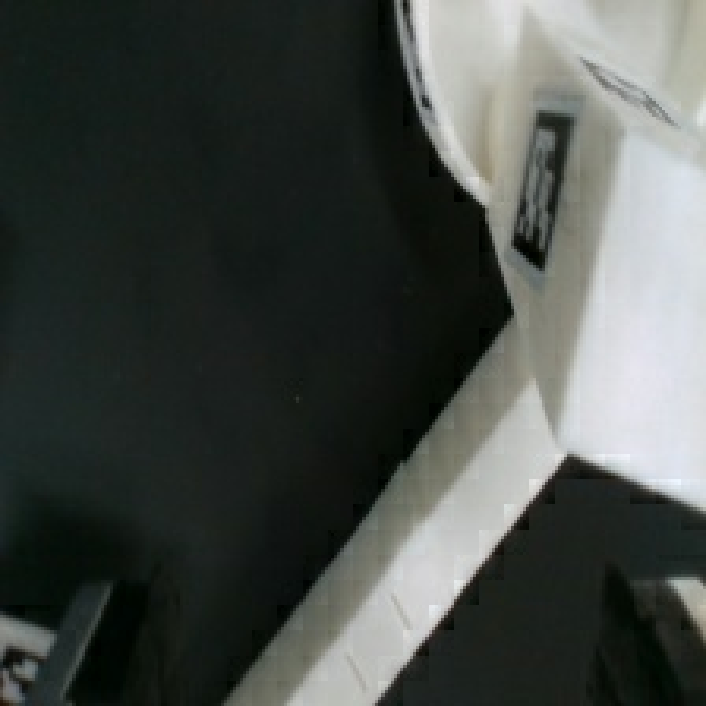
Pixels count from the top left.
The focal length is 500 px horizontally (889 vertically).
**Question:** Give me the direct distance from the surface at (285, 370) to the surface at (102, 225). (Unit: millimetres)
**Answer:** 70 mm

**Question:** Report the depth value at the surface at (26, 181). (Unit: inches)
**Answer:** 6.7 in

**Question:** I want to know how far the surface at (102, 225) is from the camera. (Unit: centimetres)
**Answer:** 17.5 cm

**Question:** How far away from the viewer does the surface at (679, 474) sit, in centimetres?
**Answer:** 10.0 cm

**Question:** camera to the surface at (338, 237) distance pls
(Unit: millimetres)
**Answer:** 181 mm

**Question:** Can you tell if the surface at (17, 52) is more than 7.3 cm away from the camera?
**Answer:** yes

